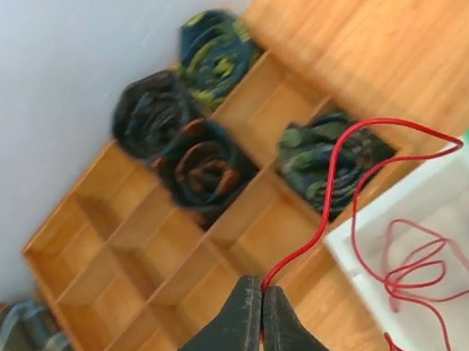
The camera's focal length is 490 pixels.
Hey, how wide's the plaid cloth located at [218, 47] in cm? Best guess: 8.1 cm.
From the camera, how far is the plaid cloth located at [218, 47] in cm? Somewhere near 49.3 cm.
